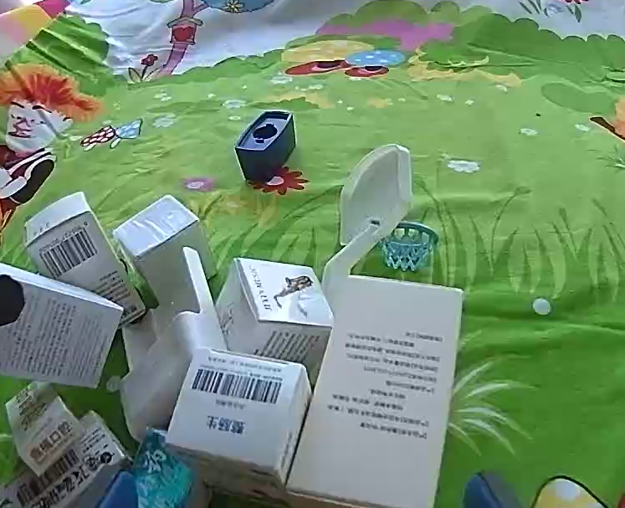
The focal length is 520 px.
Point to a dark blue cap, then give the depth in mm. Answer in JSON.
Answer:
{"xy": [265, 145], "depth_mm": 346}

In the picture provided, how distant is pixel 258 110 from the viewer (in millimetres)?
428

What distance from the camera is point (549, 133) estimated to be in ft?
1.205

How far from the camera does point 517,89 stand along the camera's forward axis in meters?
0.416

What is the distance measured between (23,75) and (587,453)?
57.2 cm

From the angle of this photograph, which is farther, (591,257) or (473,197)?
(473,197)

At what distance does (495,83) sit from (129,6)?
451 mm

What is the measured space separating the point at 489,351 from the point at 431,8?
434 mm

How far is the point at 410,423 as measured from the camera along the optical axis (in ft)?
0.558

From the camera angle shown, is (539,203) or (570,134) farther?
(570,134)

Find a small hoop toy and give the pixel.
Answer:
[378,207]

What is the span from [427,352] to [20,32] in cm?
54.5

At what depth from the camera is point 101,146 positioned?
0.429 m

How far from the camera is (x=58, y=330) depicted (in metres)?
0.198

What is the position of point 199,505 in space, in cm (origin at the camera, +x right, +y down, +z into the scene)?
(-4.8, 10.4, 19.4)

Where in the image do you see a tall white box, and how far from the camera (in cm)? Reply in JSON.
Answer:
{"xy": [382, 400], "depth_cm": 17.8}

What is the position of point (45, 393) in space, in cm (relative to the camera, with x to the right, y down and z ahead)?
(-12.8, 6.3, 21.6)

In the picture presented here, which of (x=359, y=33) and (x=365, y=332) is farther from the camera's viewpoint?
(x=359, y=33)

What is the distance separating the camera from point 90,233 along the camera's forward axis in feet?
0.799

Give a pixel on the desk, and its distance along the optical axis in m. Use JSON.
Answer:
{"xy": [587, 316], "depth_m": 0.249}

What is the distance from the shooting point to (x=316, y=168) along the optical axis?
0.359 metres

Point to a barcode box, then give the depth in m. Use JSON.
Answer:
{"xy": [240, 421], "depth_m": 0.159}
